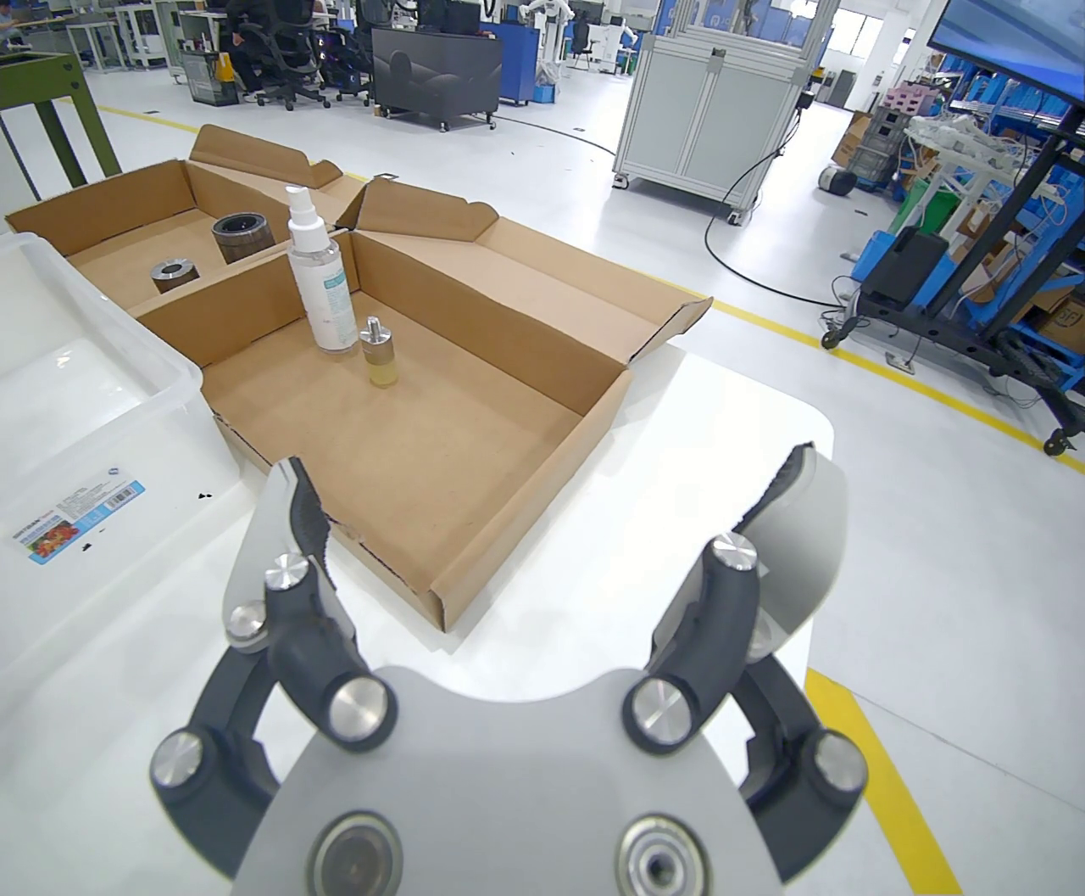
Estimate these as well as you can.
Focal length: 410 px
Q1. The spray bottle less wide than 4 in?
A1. yep

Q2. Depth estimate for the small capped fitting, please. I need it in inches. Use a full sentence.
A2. The camera's distance to the small capped fitting comes out to 13.6 in.

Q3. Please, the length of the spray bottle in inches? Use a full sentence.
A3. Taking its longest dimension, the spray bottle measures about 5.6 in.

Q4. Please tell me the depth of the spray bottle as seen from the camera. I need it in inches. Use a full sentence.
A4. Looking through the camera, the spray bottle is about 13.4 in away.

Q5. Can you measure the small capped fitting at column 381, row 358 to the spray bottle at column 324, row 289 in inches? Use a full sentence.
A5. The estimated distance from the spray bottle to the small capped fitting is 3.0 in.

